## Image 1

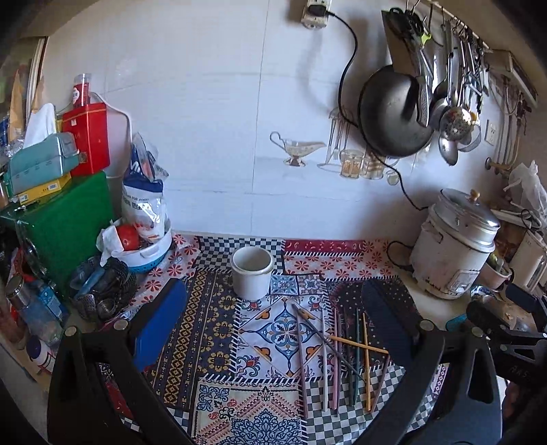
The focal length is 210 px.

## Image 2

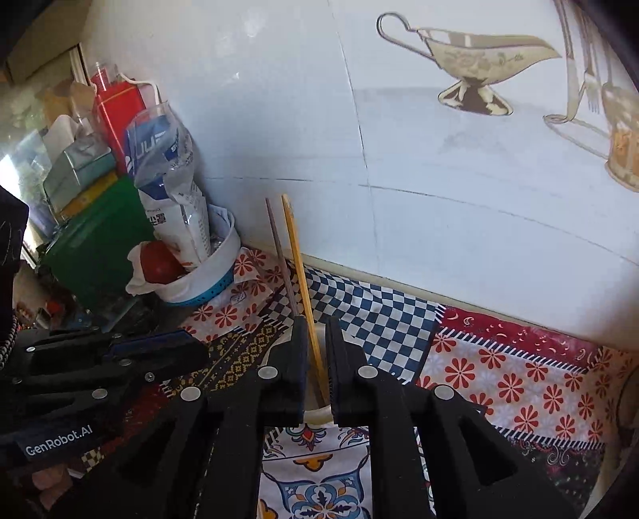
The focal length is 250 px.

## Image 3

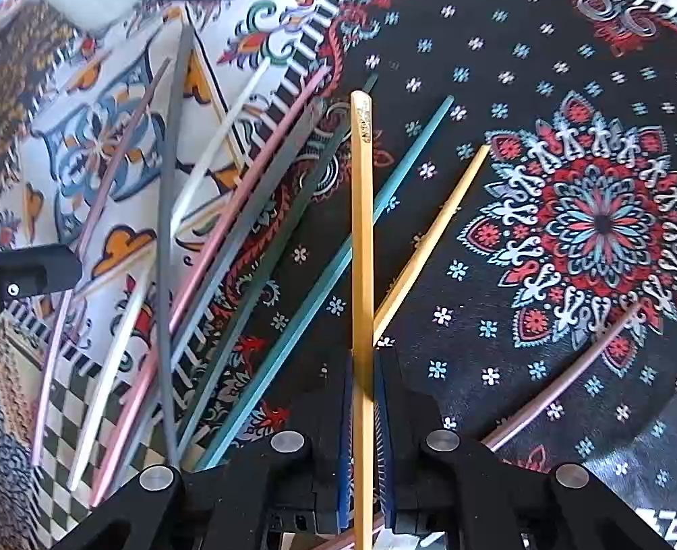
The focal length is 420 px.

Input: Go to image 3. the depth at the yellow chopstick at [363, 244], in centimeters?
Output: Approximately 11.9 centimetres
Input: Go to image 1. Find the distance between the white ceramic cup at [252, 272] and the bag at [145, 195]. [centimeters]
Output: Approximately 28.0 centimetres
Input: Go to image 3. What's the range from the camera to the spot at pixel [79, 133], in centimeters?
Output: Approximately 20.0 centimetres
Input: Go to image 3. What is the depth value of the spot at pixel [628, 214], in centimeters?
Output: Approximately 12.9 centimetres
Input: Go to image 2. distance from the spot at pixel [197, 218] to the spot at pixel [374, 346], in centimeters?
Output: Approximately 28.2 centimetres
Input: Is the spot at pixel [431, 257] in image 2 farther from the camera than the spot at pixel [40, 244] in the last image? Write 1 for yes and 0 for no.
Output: 1
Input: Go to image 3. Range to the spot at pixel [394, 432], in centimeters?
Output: Approximately 8.3 centimetres
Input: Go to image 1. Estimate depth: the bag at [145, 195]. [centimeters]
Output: Approximately 38.8 centimetres
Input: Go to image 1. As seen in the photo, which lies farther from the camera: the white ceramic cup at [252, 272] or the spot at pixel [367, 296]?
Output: The white ceramic cup at [252, 272]
